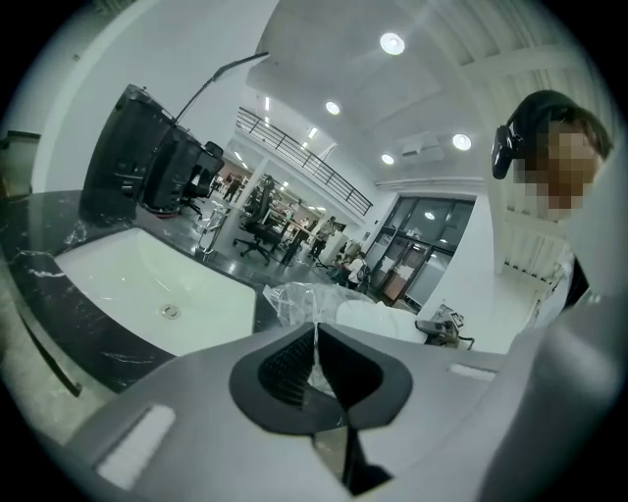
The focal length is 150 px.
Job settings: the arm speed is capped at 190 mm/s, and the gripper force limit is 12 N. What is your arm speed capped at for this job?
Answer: My arm speed is capped at 190 mm/s.
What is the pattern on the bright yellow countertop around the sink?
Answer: The countertop is black, with pale marble-like veins.
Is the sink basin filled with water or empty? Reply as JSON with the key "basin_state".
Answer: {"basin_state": "empty"}
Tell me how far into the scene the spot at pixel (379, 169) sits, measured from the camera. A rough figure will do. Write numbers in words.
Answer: Twenty feet.
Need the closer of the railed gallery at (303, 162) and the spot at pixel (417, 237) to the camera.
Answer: The spot at pixel (417, 237).
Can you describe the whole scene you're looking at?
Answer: I'm beside a counter with a sink, and my gripper is in front of some clear plastic. A person wearing something on their head stands close by on the right. Beyond is a large, bright indoor space with office chairs, several people, ceiling lights and an upper level behind a railing.
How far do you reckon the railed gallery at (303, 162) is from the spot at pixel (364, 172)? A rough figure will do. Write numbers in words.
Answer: Ten feet.
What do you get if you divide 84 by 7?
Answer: 12
